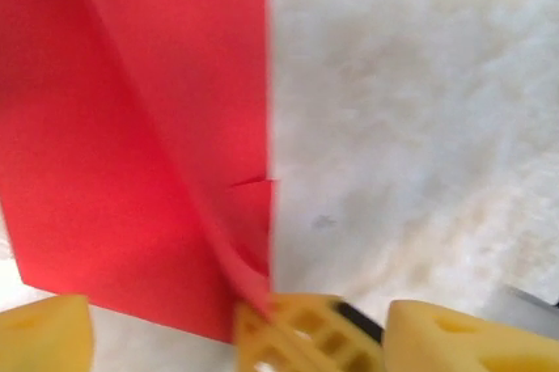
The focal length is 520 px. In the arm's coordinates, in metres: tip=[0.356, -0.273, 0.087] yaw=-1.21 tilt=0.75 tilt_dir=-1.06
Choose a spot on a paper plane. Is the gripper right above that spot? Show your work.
Paper plane: pixel (127, 105)
Spot straight below the gripper: (63, 188)
Gap right in the image ≈ 0.022 m
Gap up in the image ≈ 0.021 m
Image right, in the arm's axes = (cos(yaw), sin(yaw)) = (cos(-1.21), sin(-1.21)) = (0.353, -0.936)
Image up, in the arm's axes = (-sin(yaw), cos(yaw)) = (0.936, 0.353)
Move = gap right * image right + gap up * image up = 0.022 * (0.353, -0.936) + 0.021 * (0.936, 0.353) = (0.027, -0.013) m
Target = tip + move = (0.356, -0.273) + (0.027, -0.013) = (0.383, -0.286) m
Distance to move = sqrt(0.027^2 + (-0.013)^2) = 0.030 m
Lined up (within 0.02 m)? 0.030 >= 0.02, so no
